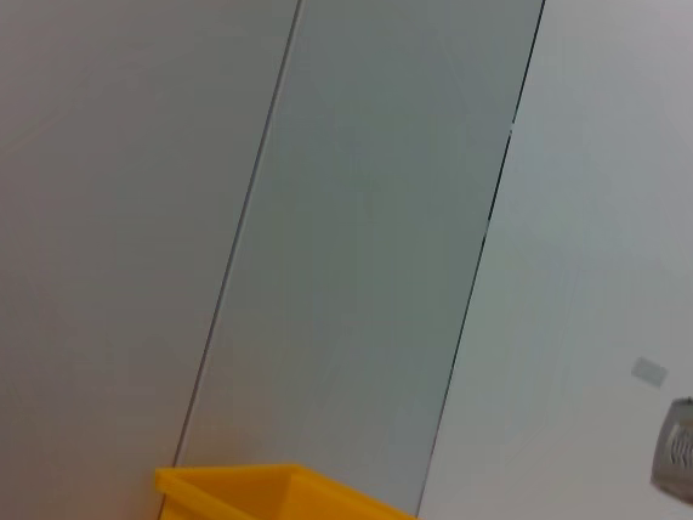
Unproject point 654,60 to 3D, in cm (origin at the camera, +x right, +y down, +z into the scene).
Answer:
(32.7, -21.2, 79.3)

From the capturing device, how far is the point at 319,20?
0.541m

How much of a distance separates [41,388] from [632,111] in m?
0.652

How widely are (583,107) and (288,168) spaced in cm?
42.6

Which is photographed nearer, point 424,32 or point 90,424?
point 90,424

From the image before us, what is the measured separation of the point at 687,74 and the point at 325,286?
1.511ft

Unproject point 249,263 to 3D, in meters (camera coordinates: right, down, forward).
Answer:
(-0.068, 0.002, 0.520)

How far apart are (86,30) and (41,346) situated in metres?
0.168

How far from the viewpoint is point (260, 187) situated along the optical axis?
0.516m

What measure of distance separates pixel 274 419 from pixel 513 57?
49.3cm

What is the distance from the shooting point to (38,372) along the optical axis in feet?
1.303

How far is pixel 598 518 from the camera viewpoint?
0.732 meters

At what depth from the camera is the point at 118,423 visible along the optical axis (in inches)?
17.60

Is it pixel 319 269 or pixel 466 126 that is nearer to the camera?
pixel 319 269

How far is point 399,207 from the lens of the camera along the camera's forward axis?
2.218 feet

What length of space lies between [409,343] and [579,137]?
300mm

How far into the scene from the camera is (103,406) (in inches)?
17.17

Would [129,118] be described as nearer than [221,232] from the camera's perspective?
Yes

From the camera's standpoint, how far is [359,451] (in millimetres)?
690

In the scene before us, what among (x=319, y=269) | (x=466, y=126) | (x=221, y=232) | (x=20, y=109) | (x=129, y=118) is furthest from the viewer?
(x=466, y=126)

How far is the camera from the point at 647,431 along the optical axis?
726 millimetres

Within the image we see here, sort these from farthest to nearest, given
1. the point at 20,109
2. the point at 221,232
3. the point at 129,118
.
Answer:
the point at 221,232
the point at 129,118
the point at 20,109

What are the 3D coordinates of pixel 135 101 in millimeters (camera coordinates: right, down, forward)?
(-119, -90, 419)
